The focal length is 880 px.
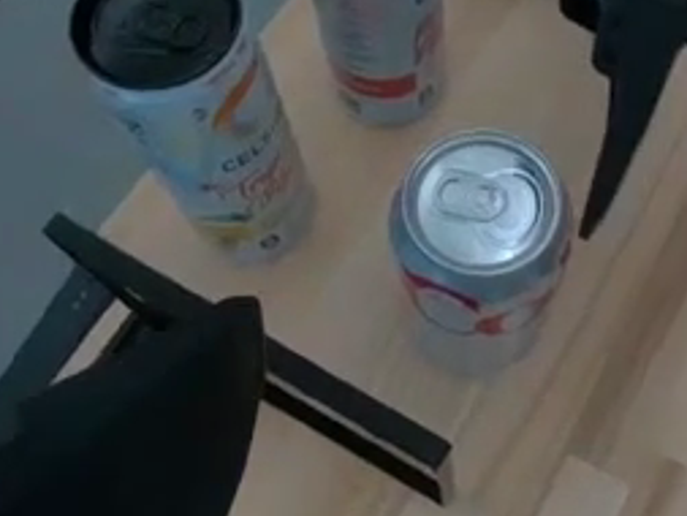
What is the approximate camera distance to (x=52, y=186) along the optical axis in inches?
62.92

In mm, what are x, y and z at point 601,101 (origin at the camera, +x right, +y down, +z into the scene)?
(133, -80, 435)

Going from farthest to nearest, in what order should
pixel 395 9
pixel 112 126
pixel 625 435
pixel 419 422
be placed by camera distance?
pixel 112 126 > pixel 625 435 > pixel 419 422 > pixel 395 9

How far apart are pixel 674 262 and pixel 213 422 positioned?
512 millimetres

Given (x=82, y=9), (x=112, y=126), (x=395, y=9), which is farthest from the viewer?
(x=112, y=126)

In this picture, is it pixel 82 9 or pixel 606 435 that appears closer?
pixel 82 9

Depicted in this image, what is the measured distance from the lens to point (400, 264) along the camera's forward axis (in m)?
0.308

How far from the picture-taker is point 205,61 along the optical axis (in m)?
0.290

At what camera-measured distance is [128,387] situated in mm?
85

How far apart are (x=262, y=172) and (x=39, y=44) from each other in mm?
1491

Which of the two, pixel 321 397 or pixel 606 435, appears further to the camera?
pixel 606 435

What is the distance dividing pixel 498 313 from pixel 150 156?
13.8 cm

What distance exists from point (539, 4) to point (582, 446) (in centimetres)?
26.2

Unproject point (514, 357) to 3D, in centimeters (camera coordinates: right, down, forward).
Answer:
(7.7, 4.4, 39.1)

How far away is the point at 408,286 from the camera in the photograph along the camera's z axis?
0.318m

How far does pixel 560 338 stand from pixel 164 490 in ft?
1.588

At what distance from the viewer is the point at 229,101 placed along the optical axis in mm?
306

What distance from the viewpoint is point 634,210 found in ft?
1.864

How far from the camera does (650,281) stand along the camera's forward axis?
1.805 feet

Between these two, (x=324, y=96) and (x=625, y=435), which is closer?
(x=324, y=96)

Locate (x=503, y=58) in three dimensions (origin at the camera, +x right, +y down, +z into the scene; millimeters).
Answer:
(84, -105, 451)

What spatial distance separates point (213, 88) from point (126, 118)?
0.033 m

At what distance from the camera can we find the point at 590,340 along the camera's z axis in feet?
1.778
